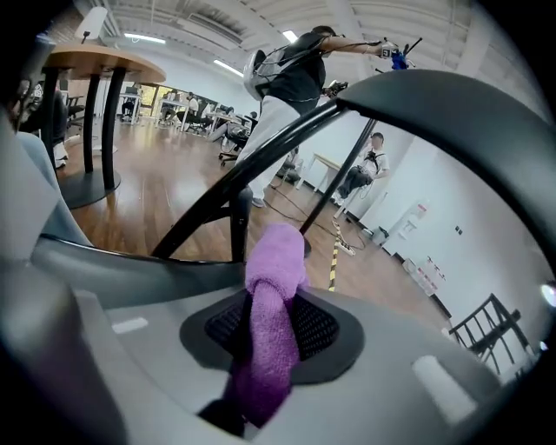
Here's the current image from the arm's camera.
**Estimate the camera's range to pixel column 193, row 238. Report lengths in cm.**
It's about 61.3 cm away.

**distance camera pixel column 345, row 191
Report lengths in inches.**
Maybe 68.6 in.

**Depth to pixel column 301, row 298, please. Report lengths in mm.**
I'd say 79 mm.

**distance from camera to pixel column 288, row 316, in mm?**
77 mm, roughly.

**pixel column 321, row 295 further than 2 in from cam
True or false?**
true

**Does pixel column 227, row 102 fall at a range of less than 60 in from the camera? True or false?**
false

